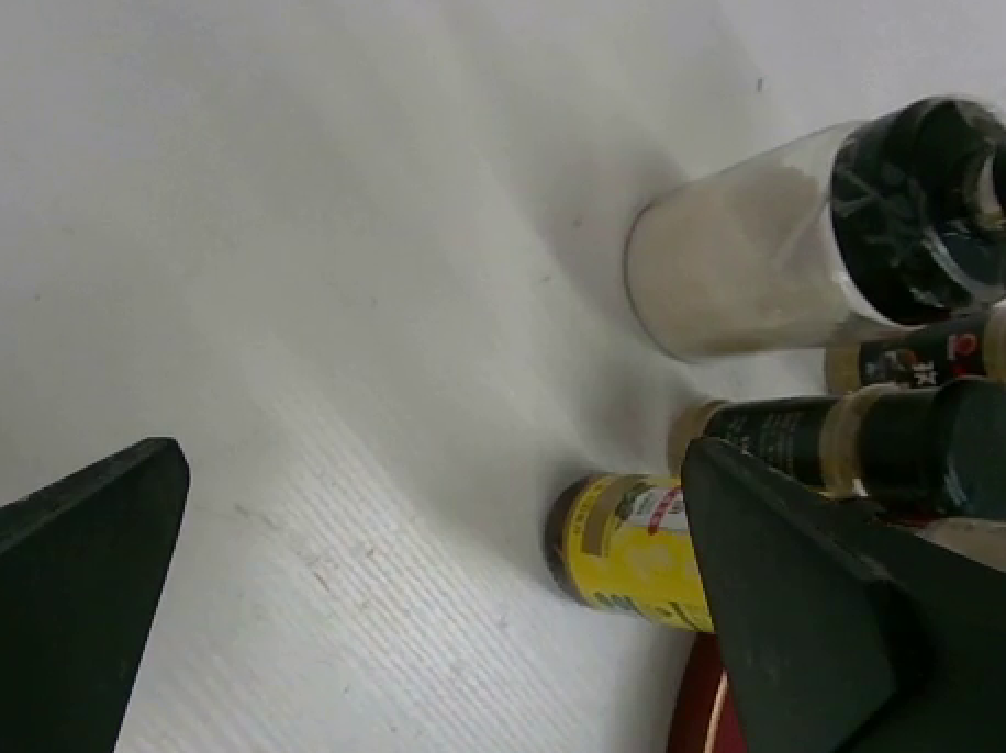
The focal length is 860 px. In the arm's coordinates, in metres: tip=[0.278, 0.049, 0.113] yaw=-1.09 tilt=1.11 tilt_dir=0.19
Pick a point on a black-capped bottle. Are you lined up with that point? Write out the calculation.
Black-capped bottle: at (945, 451)
Spot straight below the gripper: (261, 472)
Offset right in the image ≈ 0.143 m
Offset up in the image ≈ 0.003 m
Image right, in the arm's axes = (cos(yaw), sin(yaw)) = (cos(-1.09), sin(-1.09)) = (0.462, -0.887)
Image up, in the arm's axes = (-sin(yaw), cos(yaw)) = (0.887, 0.462)
Move = offset right · image right + offset up · image up = 0.143 · (0.462, -0.887) + 0.003 · (0.887, 0.462) = (0.069, -0.125) m
Target = tip + move = (0.278, 0.049) + (0.069, -0.125) = (0.347, -0.076) m
Distance to move = √(0.069² + (-0.125)²) = 0.143 m
Lined up (within 0.02 m)? 0.143 ≥ 0.02, so no
